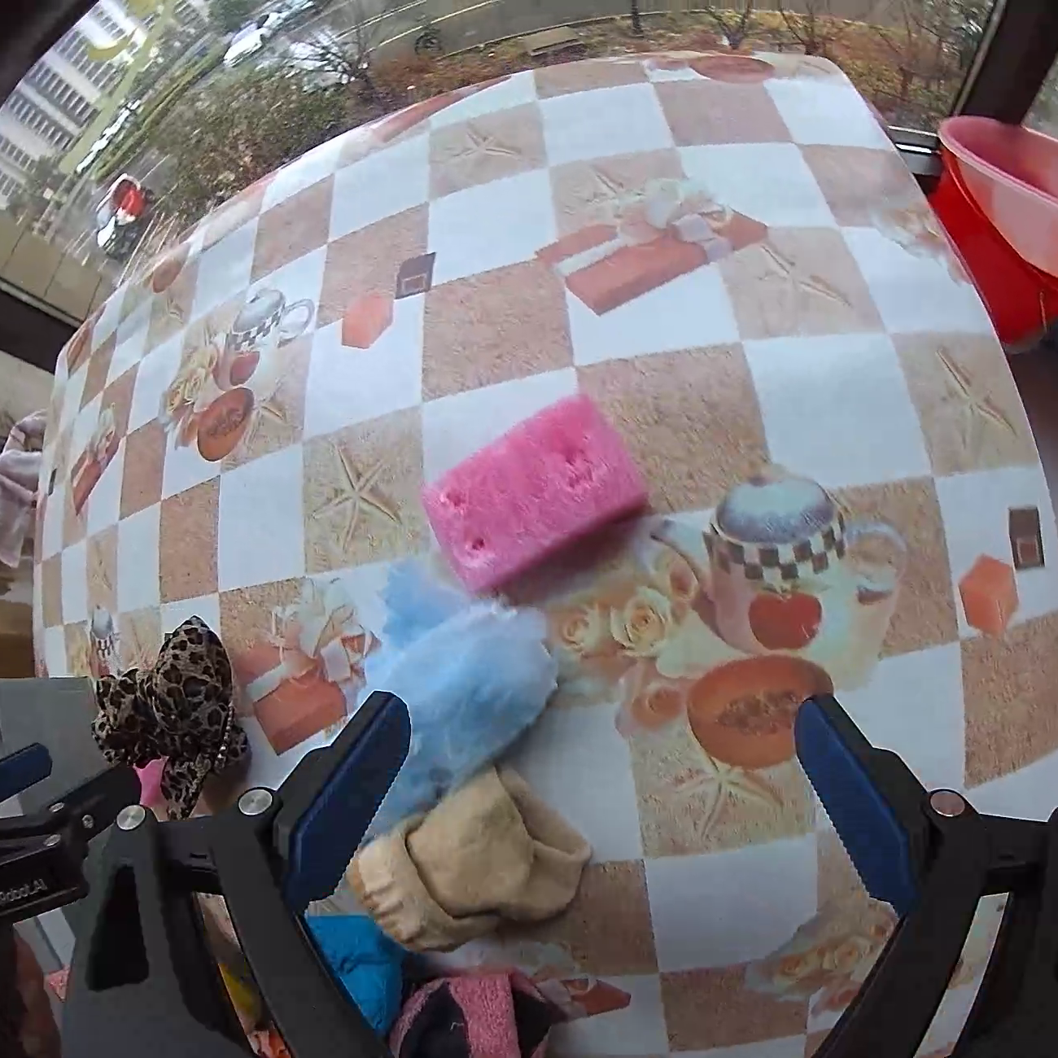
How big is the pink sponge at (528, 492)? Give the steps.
Real span ≈ 7.4 cm
Opposite edges: (439, 542), (621, 441)
Span in pixels = √((621 - 439)² + (542 - 441)²) = 208 px
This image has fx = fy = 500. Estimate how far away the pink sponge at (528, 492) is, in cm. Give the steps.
Distance = focal length × real span / span in pixels = 500 × 7.4 / 208 = 17.8 cm
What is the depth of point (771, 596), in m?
0.178
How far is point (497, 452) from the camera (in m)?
0.175
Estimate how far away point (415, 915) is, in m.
0.146
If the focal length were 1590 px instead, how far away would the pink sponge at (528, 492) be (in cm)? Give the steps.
Distance = focal length × real span / span in pixels = 1590 × 7.4 / 208 = 56.6 cm
